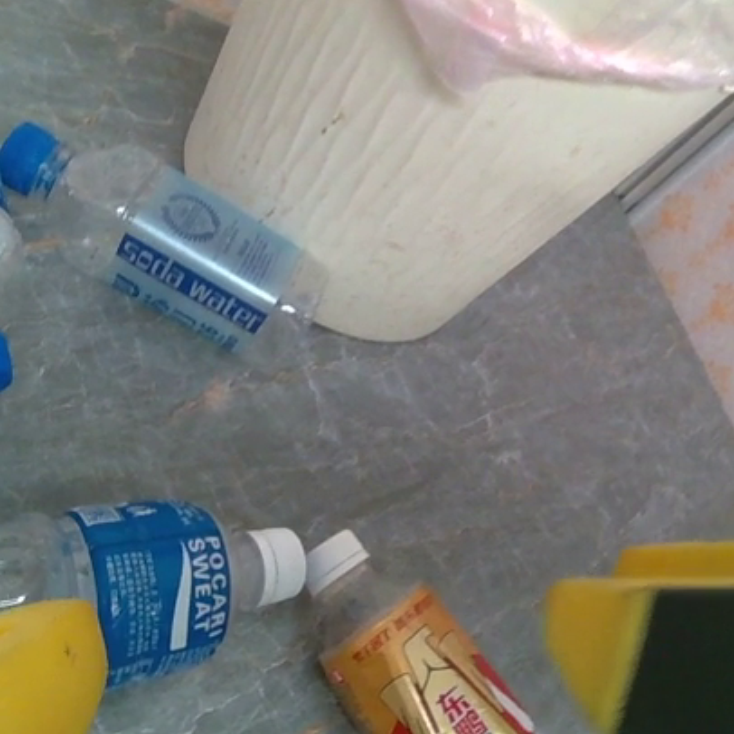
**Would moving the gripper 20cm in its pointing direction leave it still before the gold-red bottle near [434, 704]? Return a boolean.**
False

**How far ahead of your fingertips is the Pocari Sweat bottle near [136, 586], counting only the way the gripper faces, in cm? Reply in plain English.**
11cm in the pointing direction.

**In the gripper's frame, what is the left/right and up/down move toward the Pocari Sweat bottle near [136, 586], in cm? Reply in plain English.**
It's 10cm to the left and 9cm down.

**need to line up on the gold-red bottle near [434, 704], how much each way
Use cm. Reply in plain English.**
Correction is 0cm to the left and 17cm down.

